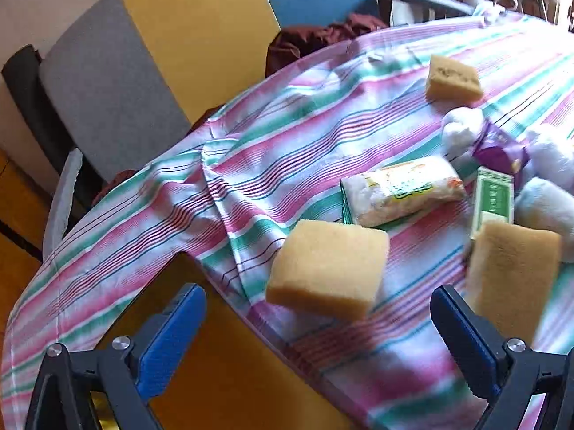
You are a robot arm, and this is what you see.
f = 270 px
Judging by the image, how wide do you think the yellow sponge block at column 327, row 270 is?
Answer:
about 0.067 meters
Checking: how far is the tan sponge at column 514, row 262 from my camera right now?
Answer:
about 0.113 meters
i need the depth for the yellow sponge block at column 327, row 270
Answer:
about 0.159 meters
